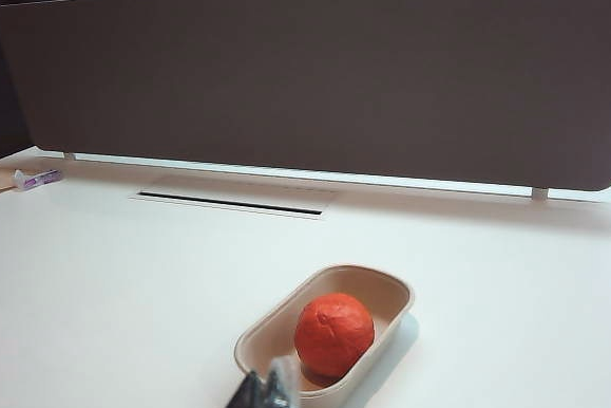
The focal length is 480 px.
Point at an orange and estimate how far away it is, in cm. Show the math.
Position in the image: (333, 331)
Edges: (305, 363), (359, 301)
Size in the image = sqrt((359 - 305)^2 + (363 - 301)^2) = 82 px
True size: about 7.3 cm
Distance = focal length * true size / size in the image = 480 * 7.3 / 82 = 42.7 cm
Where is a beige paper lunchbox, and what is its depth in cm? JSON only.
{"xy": [381, 292], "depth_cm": 51.2}
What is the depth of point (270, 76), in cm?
82.7
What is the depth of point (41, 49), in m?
1.002
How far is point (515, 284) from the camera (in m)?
0.558
